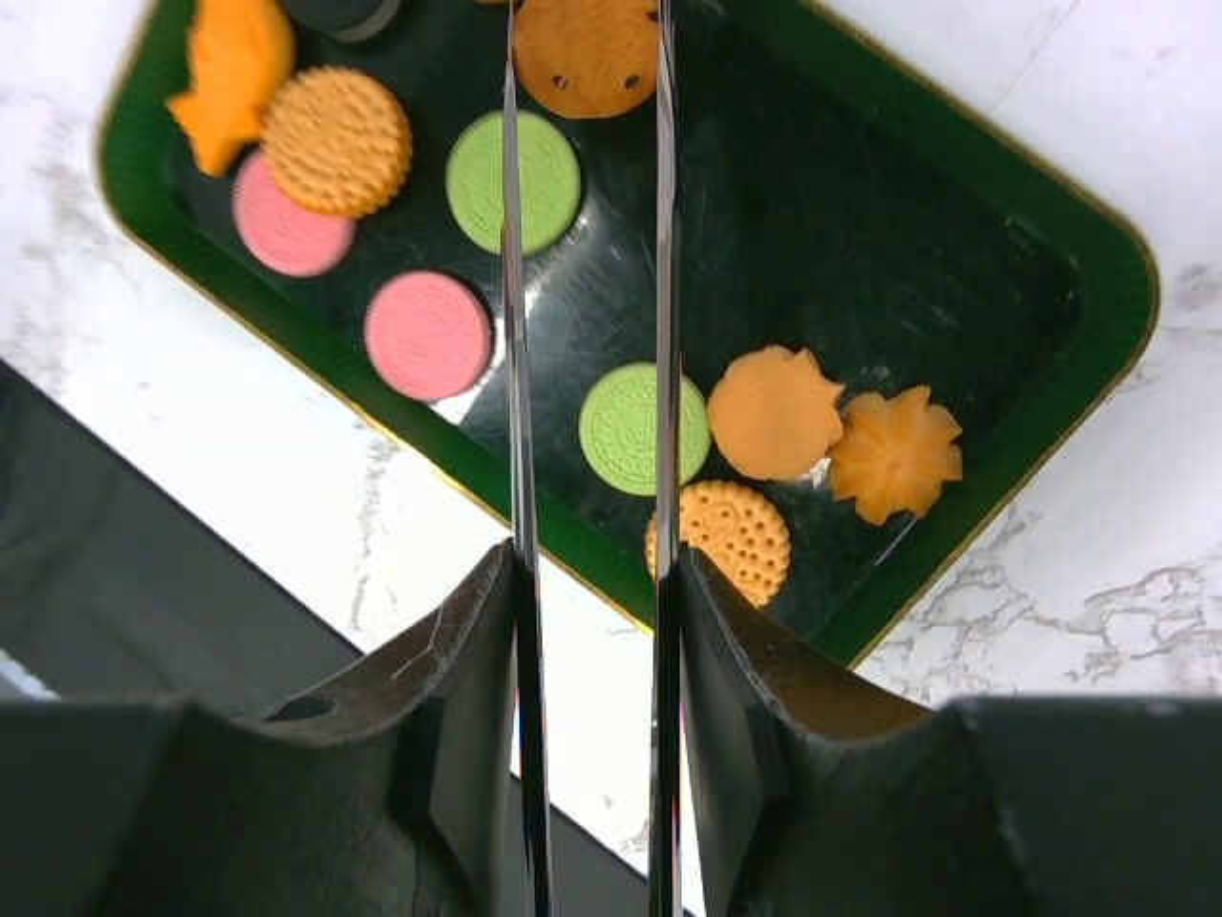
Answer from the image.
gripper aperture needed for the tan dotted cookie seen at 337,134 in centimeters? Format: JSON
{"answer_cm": 4.9}
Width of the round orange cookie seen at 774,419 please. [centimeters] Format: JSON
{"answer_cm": 3.9}
